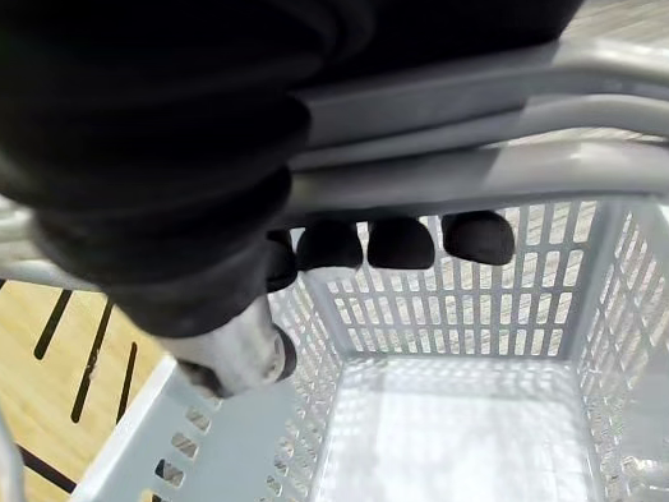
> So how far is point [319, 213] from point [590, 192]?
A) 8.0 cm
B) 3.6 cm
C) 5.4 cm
C
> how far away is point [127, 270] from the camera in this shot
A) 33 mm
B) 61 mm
B
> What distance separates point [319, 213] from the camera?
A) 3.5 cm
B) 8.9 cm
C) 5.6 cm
B
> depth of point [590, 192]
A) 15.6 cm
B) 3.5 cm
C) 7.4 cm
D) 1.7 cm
C
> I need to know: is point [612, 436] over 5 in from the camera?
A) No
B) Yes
B
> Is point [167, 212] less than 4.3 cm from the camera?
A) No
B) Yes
A
